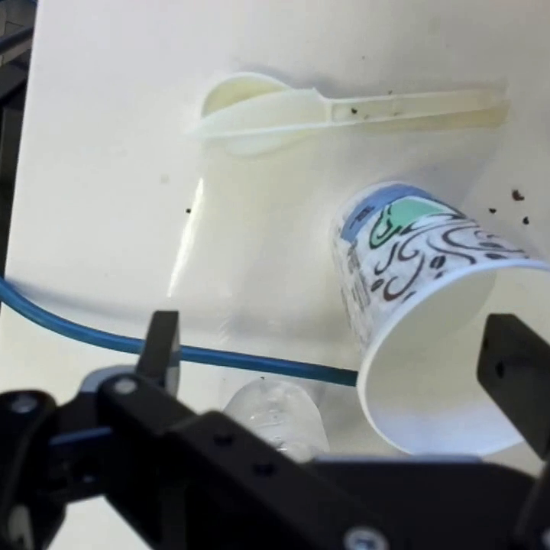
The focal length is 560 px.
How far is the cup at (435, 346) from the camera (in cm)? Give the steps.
Actual size: about 8.6 cm
Edge pixels: (384, 437), (499, 236)
Apparent size = sqrt((499 - 384)^2 + (437 - 236)^2) = 232 px
Distance from the camera = focal length * actual size / apparent size = 560 * 8.6 / 232 = 20.8 cm
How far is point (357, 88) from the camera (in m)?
0.263
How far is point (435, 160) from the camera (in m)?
0.284
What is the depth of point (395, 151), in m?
0.280
